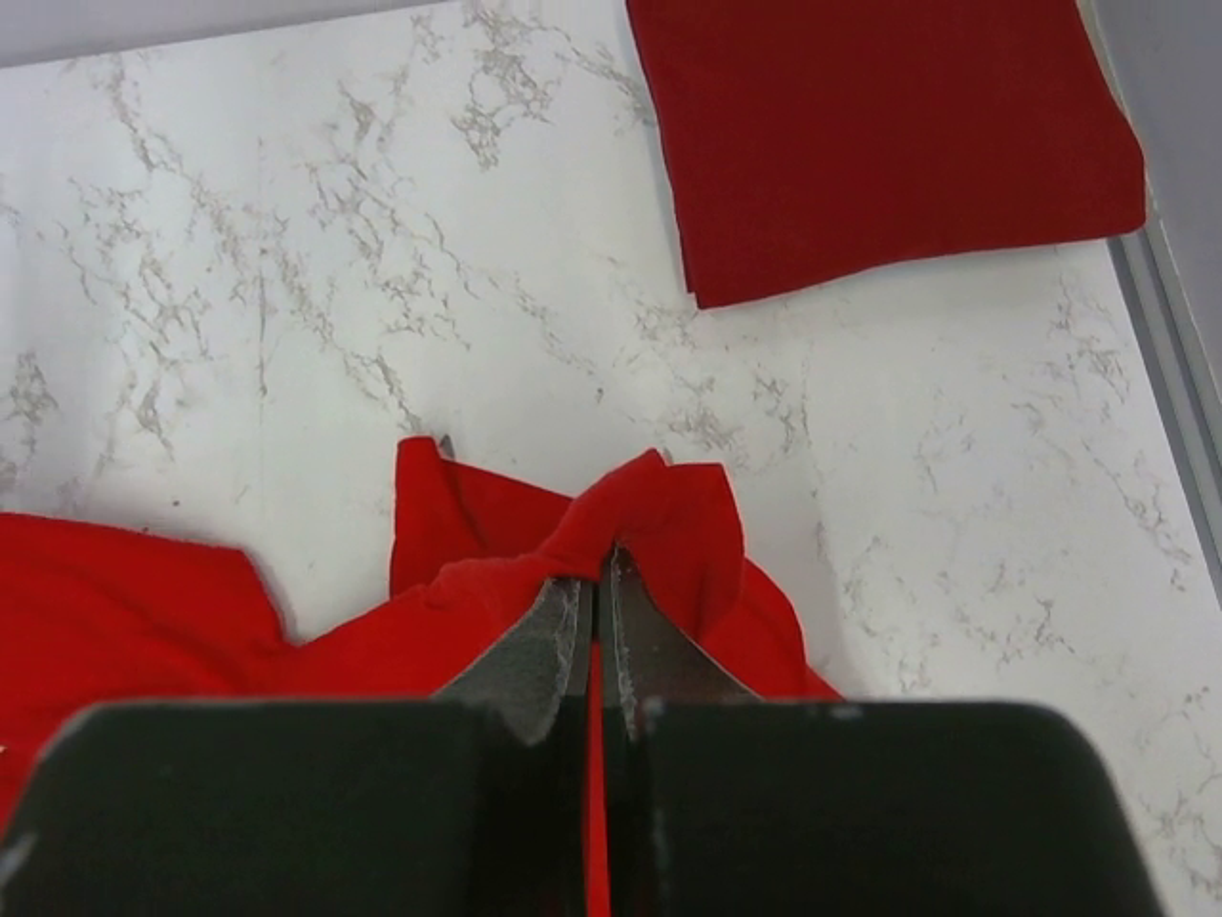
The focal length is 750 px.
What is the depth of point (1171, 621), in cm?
39.0
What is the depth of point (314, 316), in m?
0.462
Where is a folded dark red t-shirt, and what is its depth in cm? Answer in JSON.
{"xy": [879, 134], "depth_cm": 40.3}
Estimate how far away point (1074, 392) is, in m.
0.422
